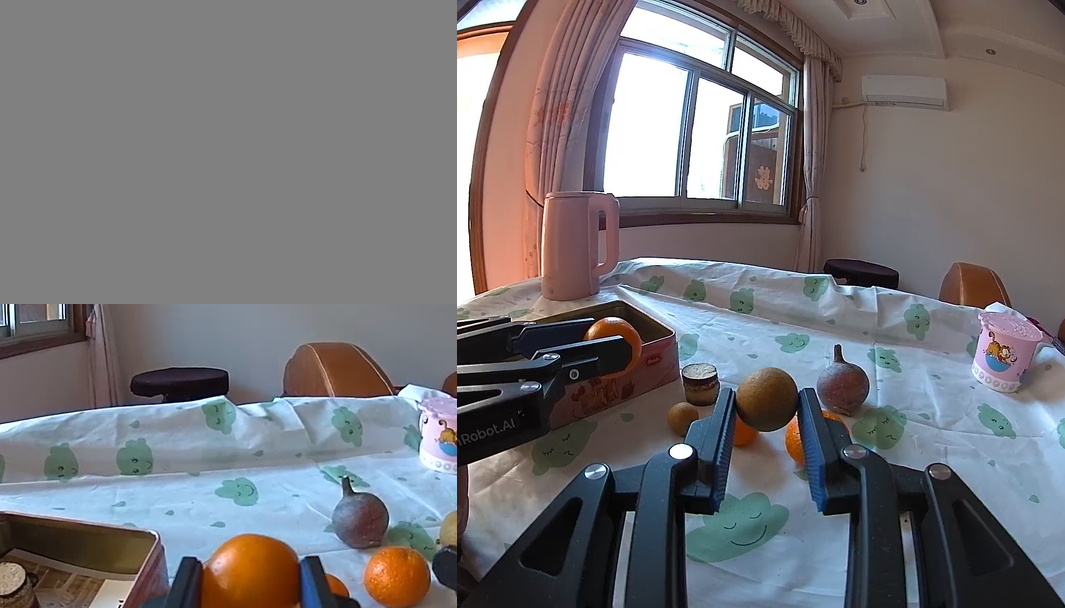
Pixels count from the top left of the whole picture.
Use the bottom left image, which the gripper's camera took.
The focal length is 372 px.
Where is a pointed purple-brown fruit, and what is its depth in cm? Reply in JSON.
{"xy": [359, 521], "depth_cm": 28.1}
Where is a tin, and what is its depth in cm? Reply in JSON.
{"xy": [30, 538], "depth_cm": 25.2}
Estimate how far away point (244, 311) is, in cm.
236.0
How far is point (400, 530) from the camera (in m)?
0.313
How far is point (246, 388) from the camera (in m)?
2.561
